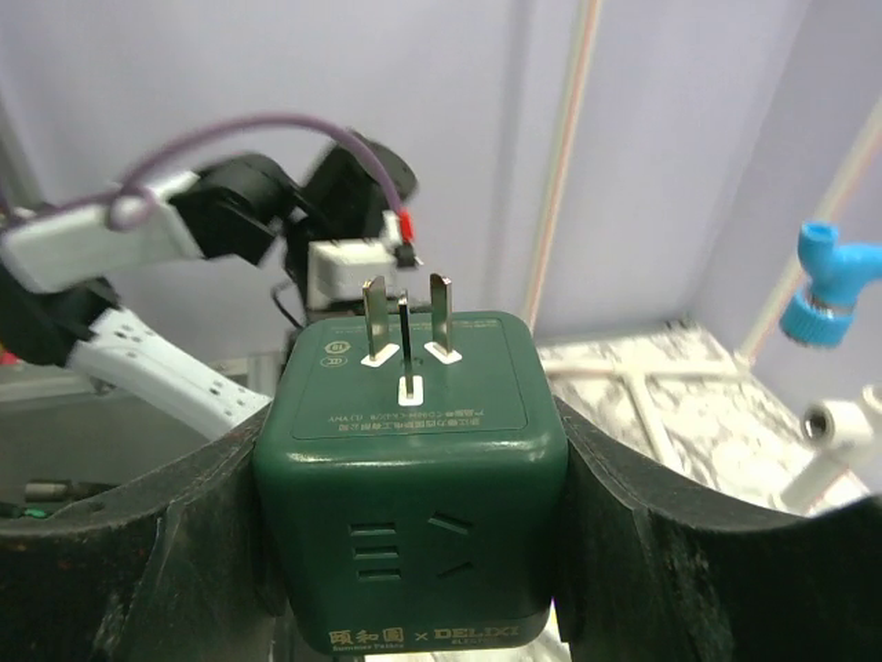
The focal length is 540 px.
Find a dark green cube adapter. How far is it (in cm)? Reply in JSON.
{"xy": [411, 465], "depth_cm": 9.1}
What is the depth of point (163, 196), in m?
0.40
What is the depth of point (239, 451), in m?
0.10
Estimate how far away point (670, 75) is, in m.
0.76
